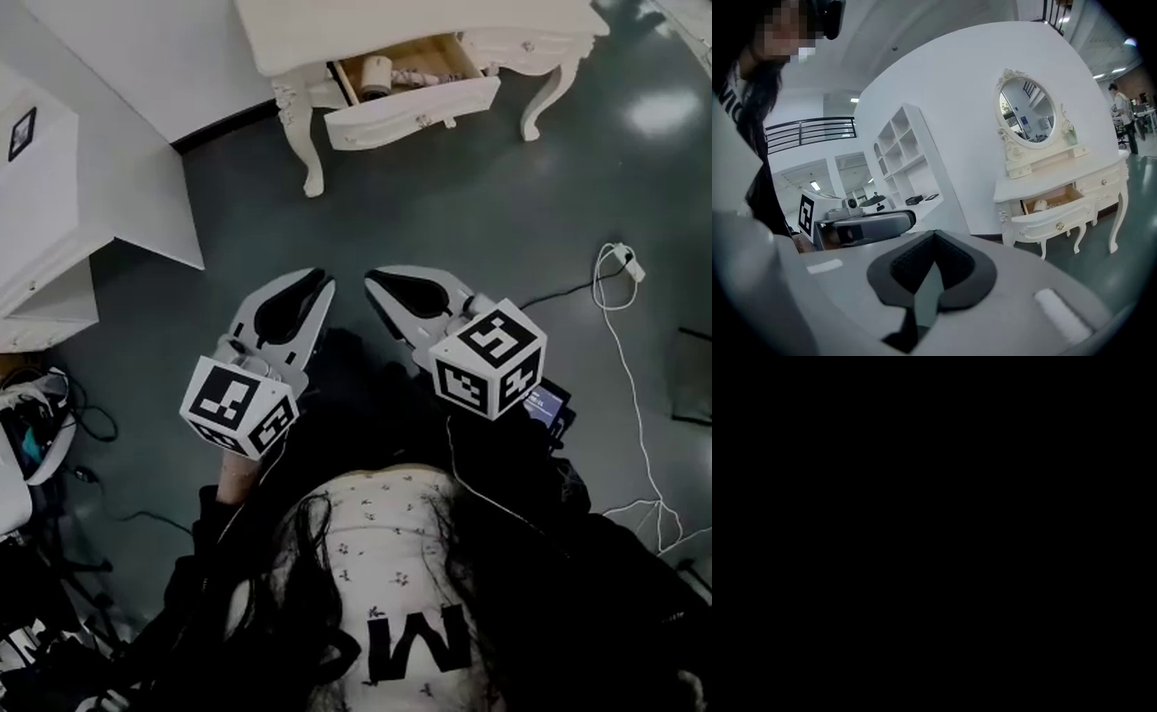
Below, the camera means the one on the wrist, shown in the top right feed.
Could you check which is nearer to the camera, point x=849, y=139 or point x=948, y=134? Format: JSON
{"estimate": "point x=948, y=134"}
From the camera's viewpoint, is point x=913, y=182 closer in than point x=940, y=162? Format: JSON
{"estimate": false}
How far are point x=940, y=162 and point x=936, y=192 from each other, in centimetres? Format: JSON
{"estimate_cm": 42}
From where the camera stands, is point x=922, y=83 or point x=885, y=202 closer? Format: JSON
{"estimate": "point x=922, y=83"}
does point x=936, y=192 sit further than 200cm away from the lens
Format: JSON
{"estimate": false}
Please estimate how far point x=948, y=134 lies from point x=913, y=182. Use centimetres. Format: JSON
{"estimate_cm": 87}
